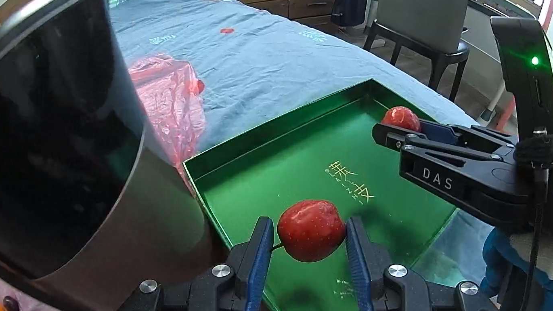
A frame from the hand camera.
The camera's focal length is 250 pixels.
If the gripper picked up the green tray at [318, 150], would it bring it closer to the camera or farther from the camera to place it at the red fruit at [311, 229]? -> Closer.
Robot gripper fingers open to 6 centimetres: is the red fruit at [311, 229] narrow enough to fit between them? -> Yes.
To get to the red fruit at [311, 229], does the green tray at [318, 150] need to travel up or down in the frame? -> Down.
